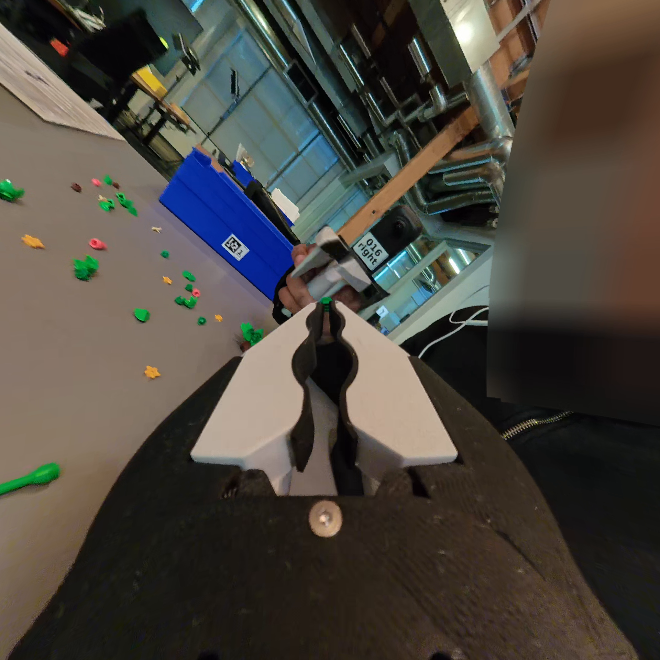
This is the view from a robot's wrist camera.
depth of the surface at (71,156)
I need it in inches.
Roughly 12.6 inches.
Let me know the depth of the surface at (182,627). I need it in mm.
That's 39 millimetres.
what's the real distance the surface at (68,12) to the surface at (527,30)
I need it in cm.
roughly 339.7 centimetres
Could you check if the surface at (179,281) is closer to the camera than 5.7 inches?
No.
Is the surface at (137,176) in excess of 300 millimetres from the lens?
Yes.
